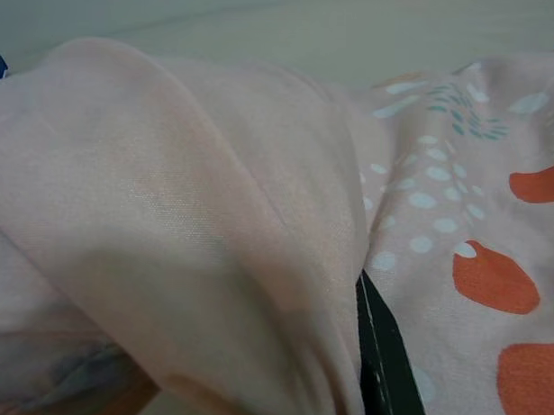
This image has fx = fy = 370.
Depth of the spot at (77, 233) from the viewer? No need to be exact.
The spot at (77, 233) sits 6 cm from the camera.

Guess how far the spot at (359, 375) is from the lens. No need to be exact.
The depth at the spot at (359, 375) is 7 cm.

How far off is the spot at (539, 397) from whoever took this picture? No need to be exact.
Along the camera's viewing axis, the spot at (539, 397) is 8 cm out.

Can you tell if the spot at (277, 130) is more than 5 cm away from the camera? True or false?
True.

